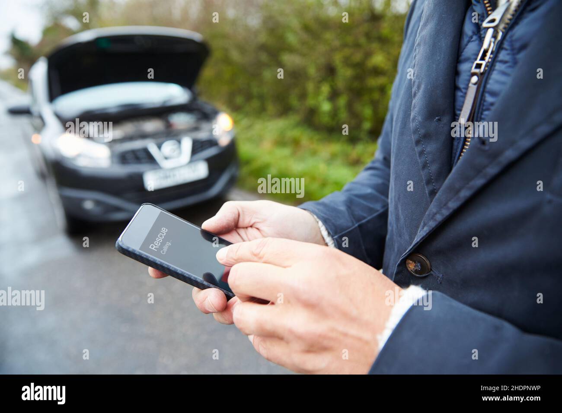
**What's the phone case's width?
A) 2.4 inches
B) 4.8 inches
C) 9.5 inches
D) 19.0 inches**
A)

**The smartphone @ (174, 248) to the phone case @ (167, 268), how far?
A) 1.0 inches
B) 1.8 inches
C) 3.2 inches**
A)

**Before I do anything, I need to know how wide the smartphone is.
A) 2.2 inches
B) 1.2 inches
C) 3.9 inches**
A)

